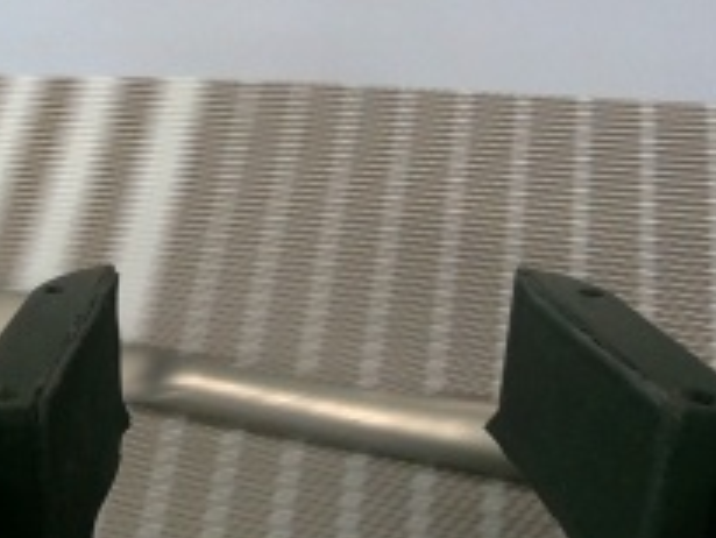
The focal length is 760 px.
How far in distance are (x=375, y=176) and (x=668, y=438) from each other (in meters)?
0.111

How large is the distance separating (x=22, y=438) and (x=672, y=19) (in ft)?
0.574

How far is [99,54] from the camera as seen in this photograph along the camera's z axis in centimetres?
19.6

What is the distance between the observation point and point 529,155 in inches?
6.91

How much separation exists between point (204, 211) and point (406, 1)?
7.5cm

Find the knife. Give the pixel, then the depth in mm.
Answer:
(295,410), 153 mm

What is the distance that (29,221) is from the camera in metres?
0.177

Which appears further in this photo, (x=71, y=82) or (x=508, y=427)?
(x=71, y=82)

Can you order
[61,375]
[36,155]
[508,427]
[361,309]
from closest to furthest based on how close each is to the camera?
[61,375] < [508,427] < [361,309] < [36,155]

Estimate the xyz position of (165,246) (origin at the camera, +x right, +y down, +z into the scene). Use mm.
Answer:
(-45, -5, 172)

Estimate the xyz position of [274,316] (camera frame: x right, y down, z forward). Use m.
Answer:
(-0.018, 0.010, 0.163)

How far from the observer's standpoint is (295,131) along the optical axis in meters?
0.182

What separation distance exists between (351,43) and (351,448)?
0.327ft

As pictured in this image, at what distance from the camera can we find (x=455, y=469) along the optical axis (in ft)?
0.489

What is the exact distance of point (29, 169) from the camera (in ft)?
0.600

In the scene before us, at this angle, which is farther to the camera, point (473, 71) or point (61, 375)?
point (473, 71)

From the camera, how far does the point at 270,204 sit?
0.174 m

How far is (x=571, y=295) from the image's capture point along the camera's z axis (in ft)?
0.316
